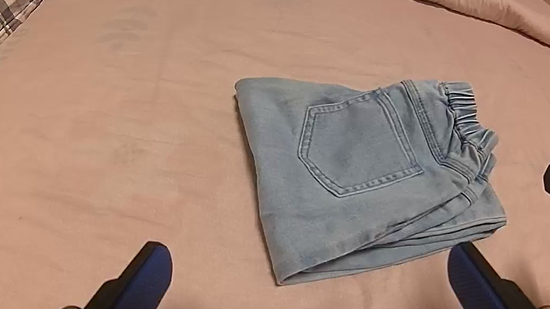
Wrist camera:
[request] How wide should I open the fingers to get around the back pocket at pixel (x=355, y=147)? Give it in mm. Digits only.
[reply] 94
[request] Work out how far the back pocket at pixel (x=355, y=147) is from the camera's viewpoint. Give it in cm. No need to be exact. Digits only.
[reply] 28
